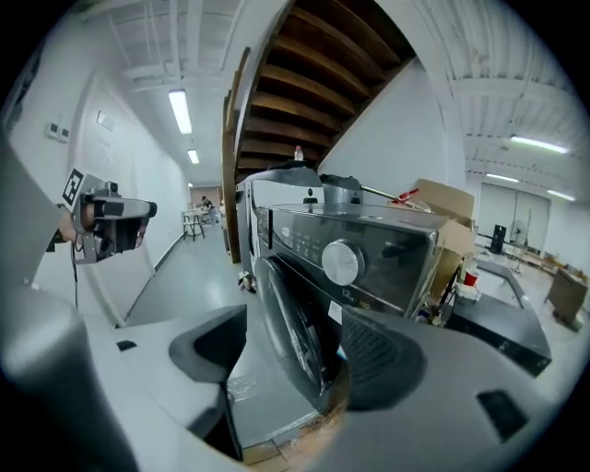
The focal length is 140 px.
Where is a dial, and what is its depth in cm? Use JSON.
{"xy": [343, 262], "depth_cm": 18.6}
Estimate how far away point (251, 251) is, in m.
1.048
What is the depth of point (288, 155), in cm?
161.1
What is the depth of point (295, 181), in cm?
81.6
